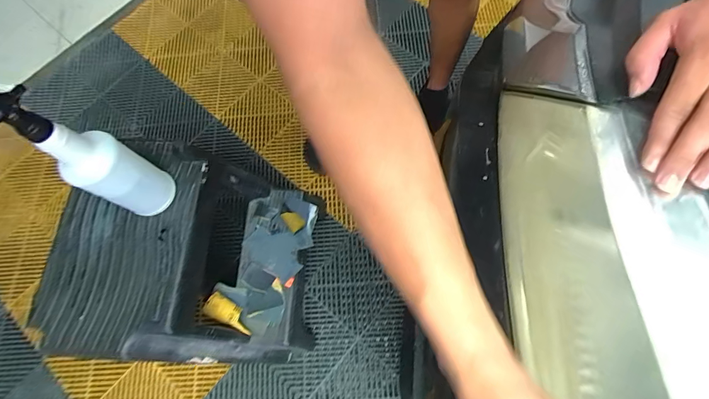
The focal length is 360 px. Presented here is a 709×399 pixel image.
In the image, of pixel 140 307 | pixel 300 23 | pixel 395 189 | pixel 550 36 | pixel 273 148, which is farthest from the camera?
pixel 273 148

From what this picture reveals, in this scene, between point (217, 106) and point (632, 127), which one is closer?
point (632, 127)

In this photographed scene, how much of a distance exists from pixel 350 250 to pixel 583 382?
2.510ft

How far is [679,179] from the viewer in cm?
26.4

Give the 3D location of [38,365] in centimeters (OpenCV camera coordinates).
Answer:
(-81.9, 43.2, 93.7)

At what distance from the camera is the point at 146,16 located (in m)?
1.346

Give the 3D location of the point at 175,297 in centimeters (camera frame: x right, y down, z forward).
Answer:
(-29.2, 16.1, 58.9)

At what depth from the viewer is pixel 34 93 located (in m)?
1.169

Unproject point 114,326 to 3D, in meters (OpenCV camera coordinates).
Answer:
(-0.385, 0.205, 0.581)

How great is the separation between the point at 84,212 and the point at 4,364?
0.689 m

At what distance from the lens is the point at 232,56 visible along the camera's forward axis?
1.277 m

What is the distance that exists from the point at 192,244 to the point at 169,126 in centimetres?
70.9

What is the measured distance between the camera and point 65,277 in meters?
0.604

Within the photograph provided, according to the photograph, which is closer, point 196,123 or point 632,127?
point 632,127

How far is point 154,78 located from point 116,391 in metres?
0.966

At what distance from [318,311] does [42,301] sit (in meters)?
0.568

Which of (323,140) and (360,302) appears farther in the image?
(360,302)

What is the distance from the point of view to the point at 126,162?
53.1 centimetres

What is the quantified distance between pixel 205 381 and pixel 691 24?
42.34 inches

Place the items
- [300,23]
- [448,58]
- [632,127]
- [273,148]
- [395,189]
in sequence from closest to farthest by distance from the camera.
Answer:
[300,23]
[395,189]
[632,127]
[448,58]
[273,148]

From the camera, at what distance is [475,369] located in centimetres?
23.1

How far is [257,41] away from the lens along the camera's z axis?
127.7 centimetres

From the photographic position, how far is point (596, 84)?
1.085 feet
